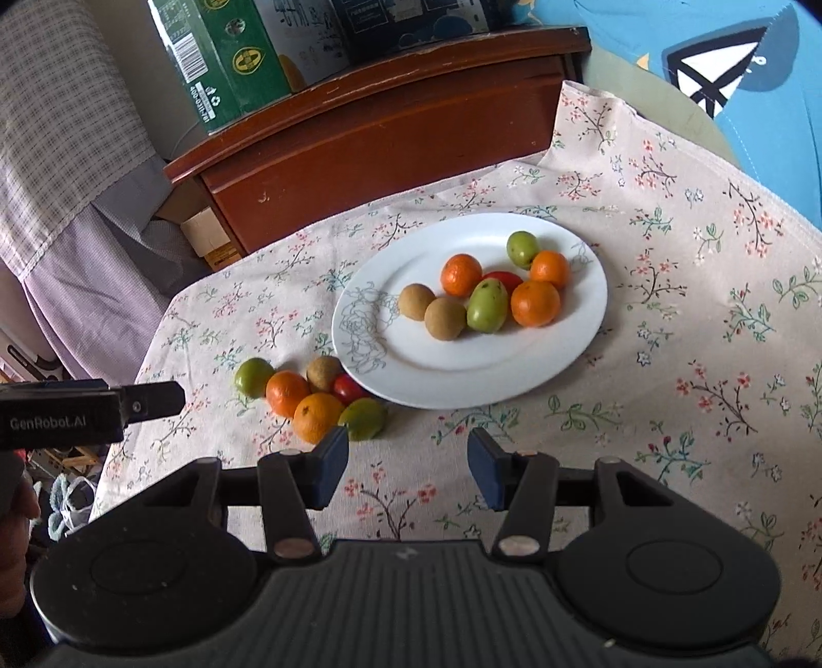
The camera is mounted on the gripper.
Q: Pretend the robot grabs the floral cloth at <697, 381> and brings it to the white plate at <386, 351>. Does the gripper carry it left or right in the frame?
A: left
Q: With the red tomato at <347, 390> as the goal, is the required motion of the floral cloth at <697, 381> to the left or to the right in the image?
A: left
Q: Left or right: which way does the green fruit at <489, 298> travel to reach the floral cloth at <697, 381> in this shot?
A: right
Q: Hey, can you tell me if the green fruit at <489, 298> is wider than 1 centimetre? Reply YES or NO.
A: YES
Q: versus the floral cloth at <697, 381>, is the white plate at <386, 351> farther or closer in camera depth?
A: farther
